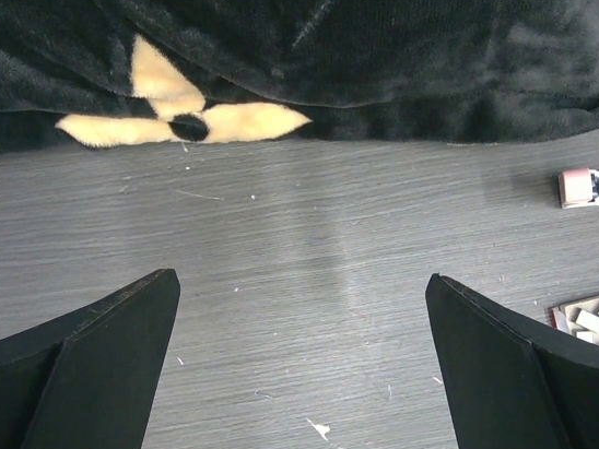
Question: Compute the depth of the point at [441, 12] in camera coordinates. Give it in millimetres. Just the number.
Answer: 221

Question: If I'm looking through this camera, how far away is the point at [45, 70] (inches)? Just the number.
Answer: 9.2

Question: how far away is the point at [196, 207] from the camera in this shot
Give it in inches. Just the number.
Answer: 13.2

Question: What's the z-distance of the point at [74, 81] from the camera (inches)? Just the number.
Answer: 9.6

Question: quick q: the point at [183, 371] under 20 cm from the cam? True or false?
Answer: false

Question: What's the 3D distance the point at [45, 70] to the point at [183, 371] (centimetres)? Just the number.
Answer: 22.4

